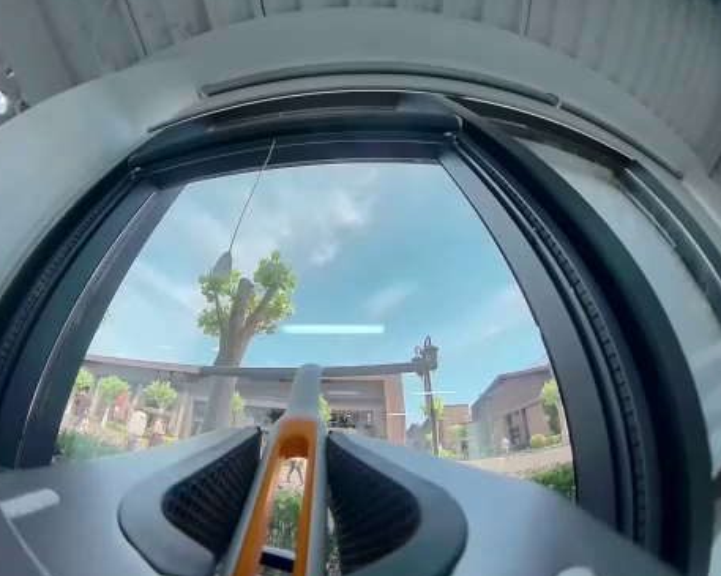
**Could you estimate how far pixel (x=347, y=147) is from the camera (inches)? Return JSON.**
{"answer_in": 19.4}

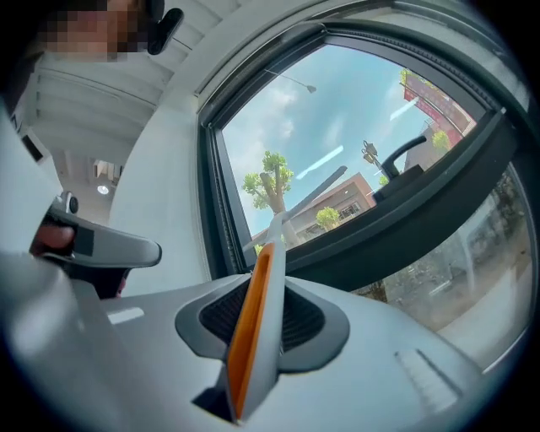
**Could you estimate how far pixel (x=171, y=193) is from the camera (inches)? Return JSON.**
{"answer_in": 12.9}

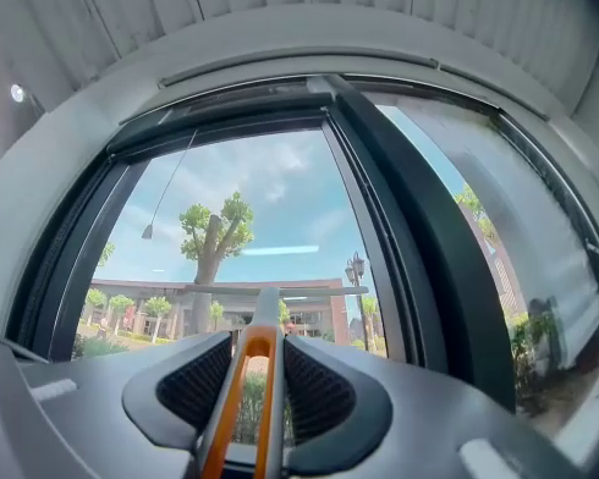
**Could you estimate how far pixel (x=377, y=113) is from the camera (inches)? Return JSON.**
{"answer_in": 15.8}

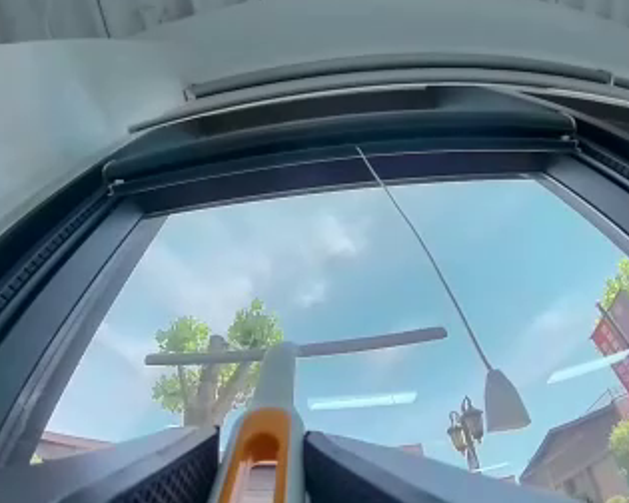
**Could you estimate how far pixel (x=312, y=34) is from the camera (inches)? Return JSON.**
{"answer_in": 39.8}

